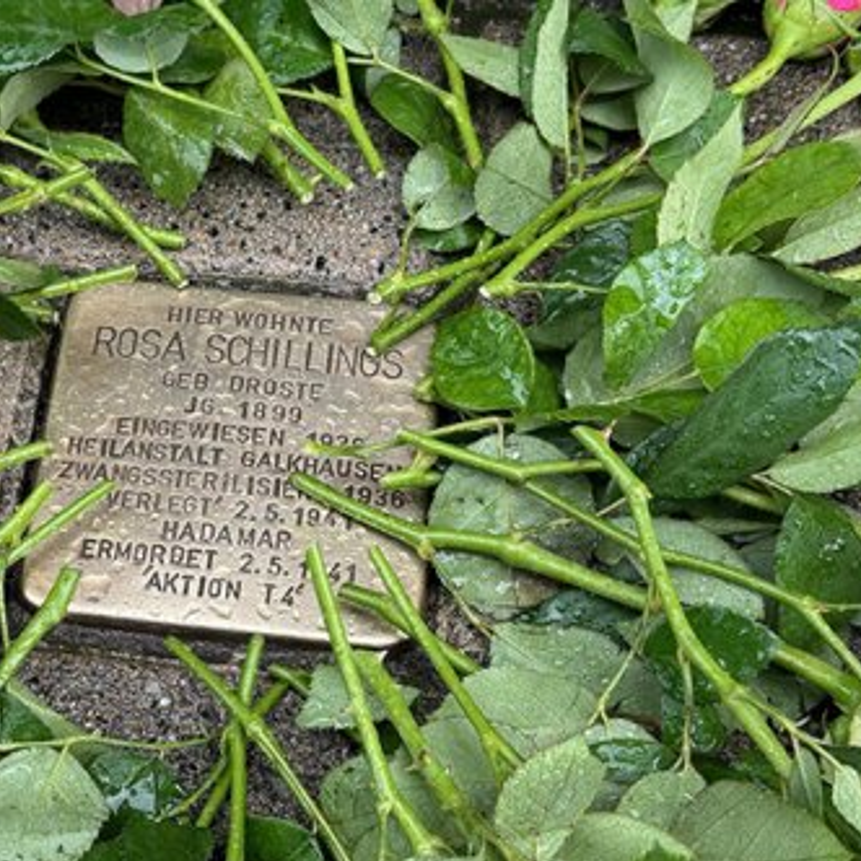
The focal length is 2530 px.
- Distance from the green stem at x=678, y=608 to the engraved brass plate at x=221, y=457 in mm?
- 143 mm
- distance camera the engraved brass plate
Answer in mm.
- 668 mm
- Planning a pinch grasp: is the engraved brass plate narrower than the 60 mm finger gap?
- Nope
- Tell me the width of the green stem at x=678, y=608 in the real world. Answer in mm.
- 5 mm
